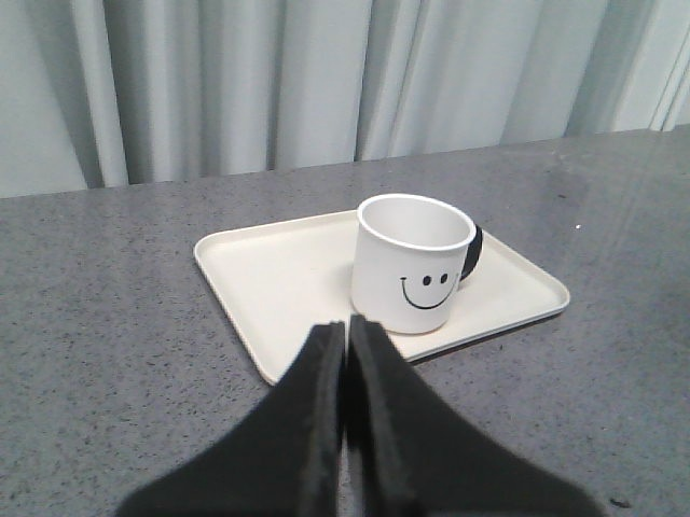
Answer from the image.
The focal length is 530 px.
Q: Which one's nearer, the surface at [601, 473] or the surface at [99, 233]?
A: The surface at [601, 473]
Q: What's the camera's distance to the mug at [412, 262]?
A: 38.1 cm
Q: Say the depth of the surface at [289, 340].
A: 40.0 cm
